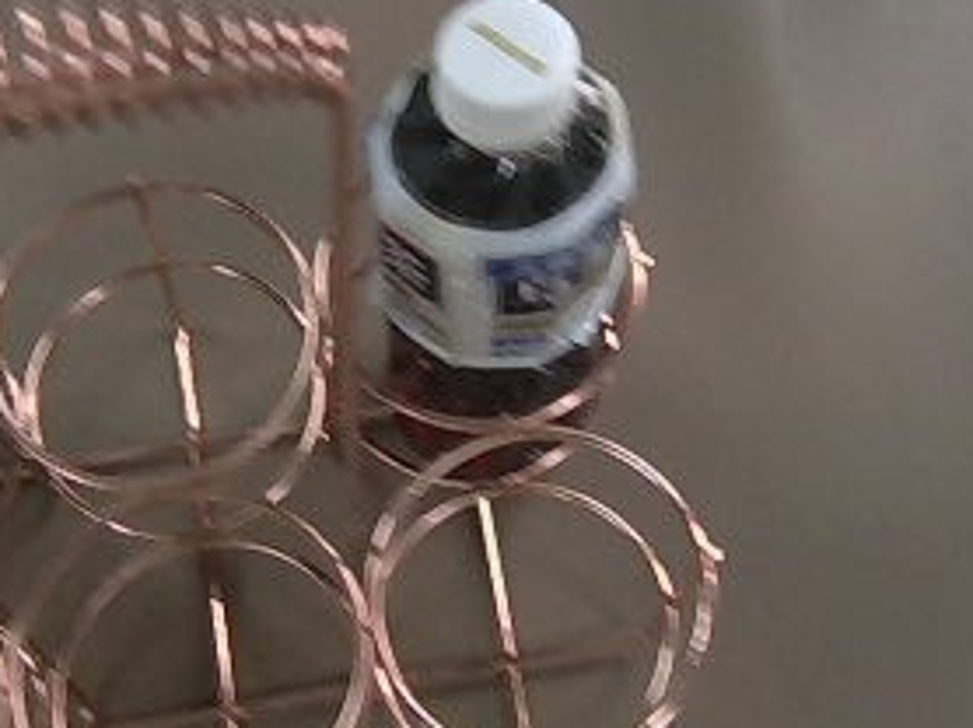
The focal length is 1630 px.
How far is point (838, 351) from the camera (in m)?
0.564
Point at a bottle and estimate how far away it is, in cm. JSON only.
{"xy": [502, 166], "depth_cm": 38.7}
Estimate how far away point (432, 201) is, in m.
0.396
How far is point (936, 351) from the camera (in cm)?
56.5
